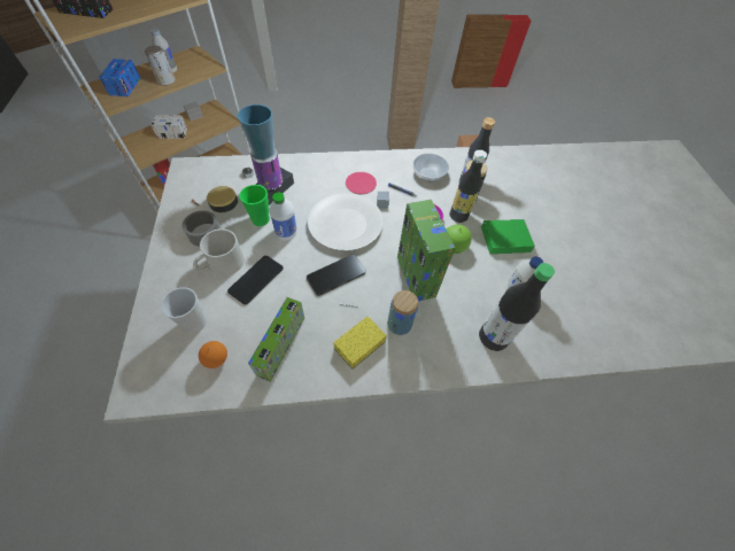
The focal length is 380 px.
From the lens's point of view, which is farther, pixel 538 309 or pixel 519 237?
pixel 519 237

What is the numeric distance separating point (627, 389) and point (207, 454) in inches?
70.91

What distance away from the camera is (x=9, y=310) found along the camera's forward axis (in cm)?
177.0

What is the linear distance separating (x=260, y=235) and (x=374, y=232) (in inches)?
13.01

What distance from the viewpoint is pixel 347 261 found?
1.042 meters

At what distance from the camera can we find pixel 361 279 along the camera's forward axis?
40.21 inches

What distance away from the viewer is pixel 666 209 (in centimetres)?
121.1

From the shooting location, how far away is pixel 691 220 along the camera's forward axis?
1.188 meters

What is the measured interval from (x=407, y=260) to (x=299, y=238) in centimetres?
32.7

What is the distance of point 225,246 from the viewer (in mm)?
1044

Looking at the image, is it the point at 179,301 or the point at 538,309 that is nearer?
the point at 538,309

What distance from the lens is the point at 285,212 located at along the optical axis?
0.999 meters

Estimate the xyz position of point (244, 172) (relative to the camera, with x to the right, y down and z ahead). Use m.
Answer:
(-0.392, -0.326, 1.202)

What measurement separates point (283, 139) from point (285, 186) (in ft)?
4.962

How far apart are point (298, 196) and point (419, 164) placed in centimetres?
41.6

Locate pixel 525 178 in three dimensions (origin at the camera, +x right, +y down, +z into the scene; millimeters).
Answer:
(527, -324, 1264)

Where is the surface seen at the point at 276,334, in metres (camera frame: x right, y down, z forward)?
(-0.201, 0.130, 0.833)

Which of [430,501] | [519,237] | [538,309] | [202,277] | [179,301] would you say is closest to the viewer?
[538,309]

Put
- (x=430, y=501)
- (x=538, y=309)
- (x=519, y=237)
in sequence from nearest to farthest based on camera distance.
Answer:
1. (x=538, y=309)
2. (x=519, y=237)
3. (x=430, y=501)

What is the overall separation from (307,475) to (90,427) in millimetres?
892

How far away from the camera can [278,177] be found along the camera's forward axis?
1.109 metres

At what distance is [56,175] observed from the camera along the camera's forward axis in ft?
7.402

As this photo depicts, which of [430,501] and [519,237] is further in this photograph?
[430,501]
